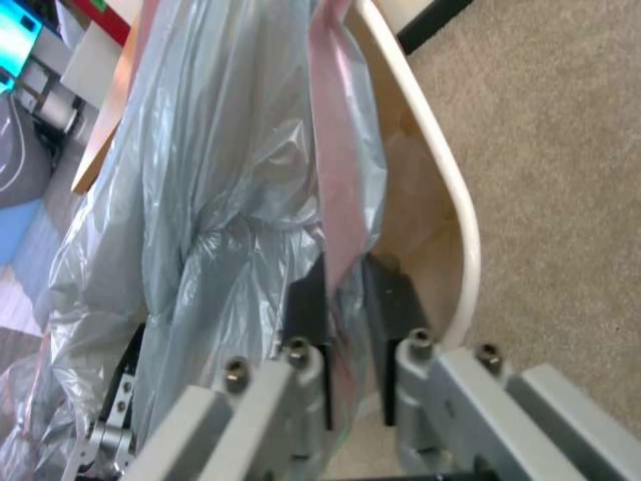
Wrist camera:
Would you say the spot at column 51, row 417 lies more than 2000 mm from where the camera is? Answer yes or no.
No

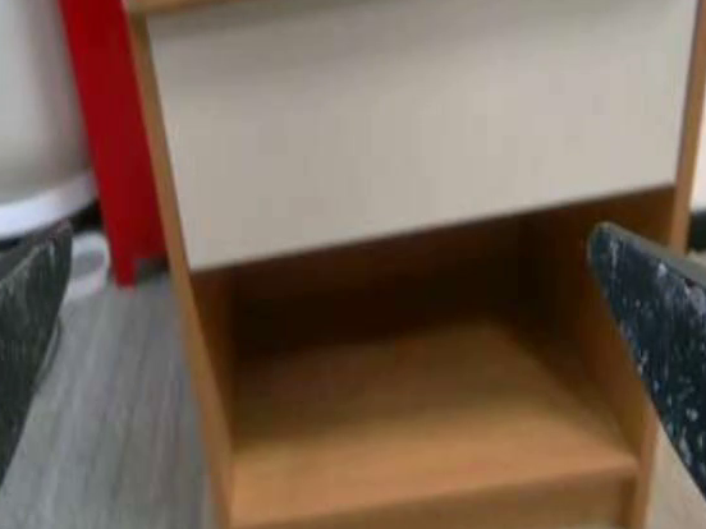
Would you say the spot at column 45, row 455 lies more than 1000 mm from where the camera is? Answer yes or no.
No

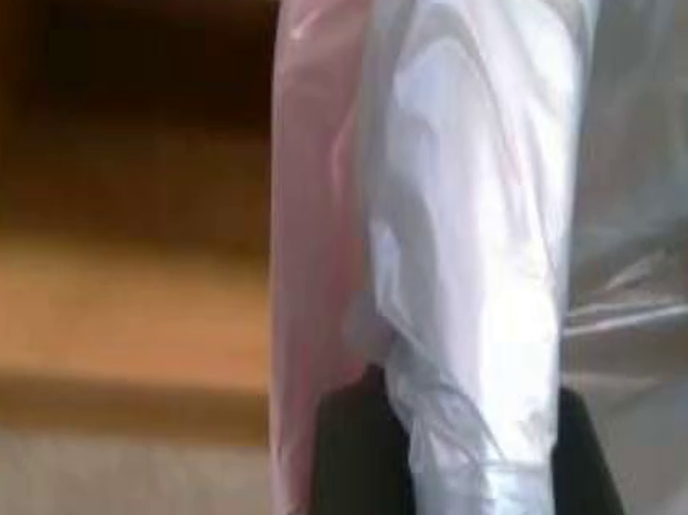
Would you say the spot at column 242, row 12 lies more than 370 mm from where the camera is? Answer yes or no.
Yes

